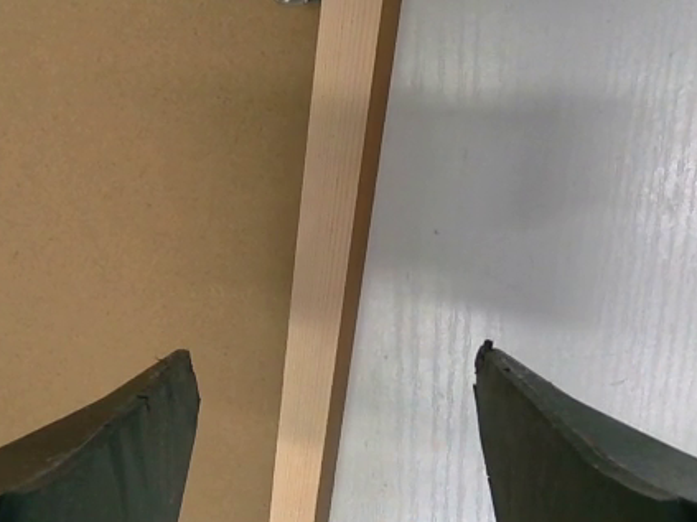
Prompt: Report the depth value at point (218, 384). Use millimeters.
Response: 220

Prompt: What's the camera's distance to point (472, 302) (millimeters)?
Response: 182

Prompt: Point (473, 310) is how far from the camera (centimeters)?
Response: 18

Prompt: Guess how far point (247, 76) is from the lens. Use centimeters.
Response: 19

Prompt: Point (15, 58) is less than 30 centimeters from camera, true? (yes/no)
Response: yes

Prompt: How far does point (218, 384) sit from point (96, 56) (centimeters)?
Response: 12

